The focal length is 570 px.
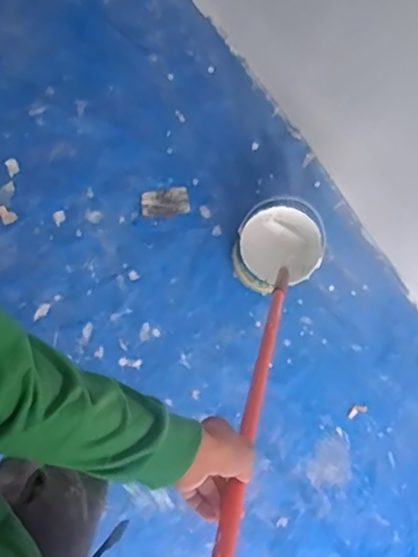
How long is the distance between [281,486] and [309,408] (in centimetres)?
18.1

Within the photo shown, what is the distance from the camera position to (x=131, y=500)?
1276mm

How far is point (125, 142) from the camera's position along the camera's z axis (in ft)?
4.606

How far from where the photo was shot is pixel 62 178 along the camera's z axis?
1.356 m

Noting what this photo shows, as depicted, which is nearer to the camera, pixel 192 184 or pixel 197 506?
pixel 197 506

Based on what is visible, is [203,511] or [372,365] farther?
[372,365]

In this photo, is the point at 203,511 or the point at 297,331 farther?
the point at 297,331

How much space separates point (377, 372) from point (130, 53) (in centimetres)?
97.1

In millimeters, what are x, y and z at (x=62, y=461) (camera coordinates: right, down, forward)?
(-115, 142, 446)

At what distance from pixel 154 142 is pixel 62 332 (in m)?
0.513

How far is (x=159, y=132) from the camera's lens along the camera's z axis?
140.3cm

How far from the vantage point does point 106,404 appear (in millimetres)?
455

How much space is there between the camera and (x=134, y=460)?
0.485m

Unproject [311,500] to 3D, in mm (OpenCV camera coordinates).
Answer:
(225, 488, 1307)

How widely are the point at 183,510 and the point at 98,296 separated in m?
0.512

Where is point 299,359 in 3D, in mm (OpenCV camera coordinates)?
(208, 186, 1341)

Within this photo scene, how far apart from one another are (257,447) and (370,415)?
0.875 feet

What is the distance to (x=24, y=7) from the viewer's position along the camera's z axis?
1402mm

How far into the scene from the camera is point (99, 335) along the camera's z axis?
1.323 metres

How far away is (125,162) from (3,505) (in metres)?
1.027

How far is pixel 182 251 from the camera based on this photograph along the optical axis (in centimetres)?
136.9
